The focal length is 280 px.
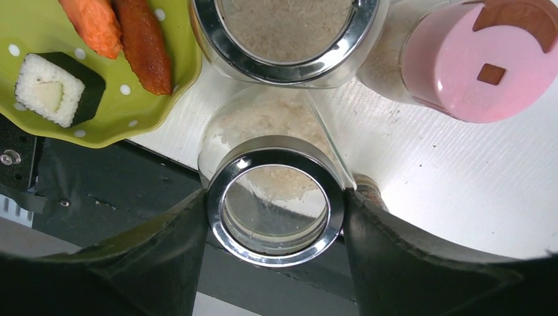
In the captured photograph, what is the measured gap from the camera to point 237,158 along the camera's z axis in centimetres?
12.5

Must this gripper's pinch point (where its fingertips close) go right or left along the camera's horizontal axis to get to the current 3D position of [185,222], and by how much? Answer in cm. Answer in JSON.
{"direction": "left", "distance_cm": 3.3}

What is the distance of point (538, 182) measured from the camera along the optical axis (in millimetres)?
240

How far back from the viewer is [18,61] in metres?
0.205

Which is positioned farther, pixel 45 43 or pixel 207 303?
pixel 207 303

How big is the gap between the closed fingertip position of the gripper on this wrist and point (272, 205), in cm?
0.9

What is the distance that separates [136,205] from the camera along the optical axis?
26.4 centimetres

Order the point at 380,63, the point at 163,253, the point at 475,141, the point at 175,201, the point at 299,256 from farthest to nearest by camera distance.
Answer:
the point at 175,201 → the point at 475,141 → the point at 380,63 → the point at 299,256 → the point at 163,253

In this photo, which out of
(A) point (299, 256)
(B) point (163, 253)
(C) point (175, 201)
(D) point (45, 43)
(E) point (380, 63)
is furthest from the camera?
(C) point (175, 201)

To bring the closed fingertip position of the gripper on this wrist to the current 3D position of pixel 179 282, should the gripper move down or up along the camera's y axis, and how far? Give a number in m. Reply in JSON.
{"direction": "down", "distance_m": 0.024}

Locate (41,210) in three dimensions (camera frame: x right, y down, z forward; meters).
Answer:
(-0.226, 0.048, 0.267)

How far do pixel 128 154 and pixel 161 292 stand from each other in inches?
7.64

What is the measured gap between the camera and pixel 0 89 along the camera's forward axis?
0.206m

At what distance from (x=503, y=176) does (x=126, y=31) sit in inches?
12.21

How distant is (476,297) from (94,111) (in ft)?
0.816

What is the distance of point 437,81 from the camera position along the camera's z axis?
108 mm

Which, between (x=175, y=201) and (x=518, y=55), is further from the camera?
(x=175, y=201)

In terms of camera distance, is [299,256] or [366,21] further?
[299,256]

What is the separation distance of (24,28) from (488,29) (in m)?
0.274

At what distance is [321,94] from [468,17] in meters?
0.123

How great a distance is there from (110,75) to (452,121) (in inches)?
10.35

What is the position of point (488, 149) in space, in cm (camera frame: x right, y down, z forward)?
(17.1, -0.9, 23.0)

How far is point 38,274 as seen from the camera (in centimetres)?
4.4

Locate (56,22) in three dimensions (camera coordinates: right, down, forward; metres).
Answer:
(-0.154, -0.096, 0.195)

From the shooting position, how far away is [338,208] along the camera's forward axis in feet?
0.430

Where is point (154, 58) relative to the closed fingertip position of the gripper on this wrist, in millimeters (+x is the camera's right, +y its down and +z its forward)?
(-82, -86, 38)

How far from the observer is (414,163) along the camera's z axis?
0.238m
